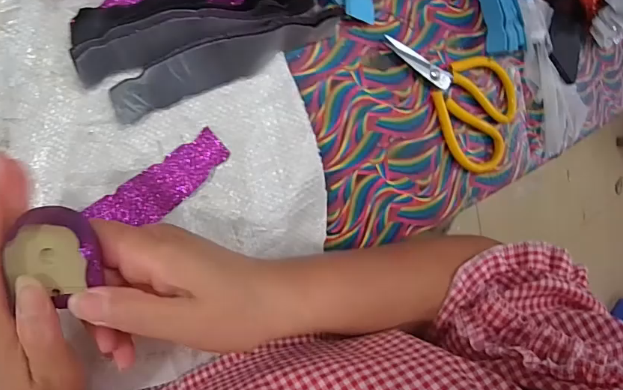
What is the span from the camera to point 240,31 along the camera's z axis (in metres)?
0.312

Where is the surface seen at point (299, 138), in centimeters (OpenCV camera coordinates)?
(-0.9, -4.3, 35.4)

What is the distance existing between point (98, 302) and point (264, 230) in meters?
0.153

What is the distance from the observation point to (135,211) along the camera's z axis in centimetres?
31.6

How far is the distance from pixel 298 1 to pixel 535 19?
0.997 ft

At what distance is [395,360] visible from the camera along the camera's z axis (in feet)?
0.799

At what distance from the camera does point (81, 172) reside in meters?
0.301

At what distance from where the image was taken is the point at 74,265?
0.204m

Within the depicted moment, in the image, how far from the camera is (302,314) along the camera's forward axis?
0.843 feet

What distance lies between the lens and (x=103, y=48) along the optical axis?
0.918 feet

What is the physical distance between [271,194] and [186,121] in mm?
84

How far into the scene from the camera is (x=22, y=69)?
0.276 meters

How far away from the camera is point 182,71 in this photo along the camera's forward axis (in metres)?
0.313

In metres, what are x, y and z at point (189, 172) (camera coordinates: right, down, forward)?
(-0.089, -0.016, 0.327)

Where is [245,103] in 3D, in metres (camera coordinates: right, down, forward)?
(-0.050, -0.070, 0.344)
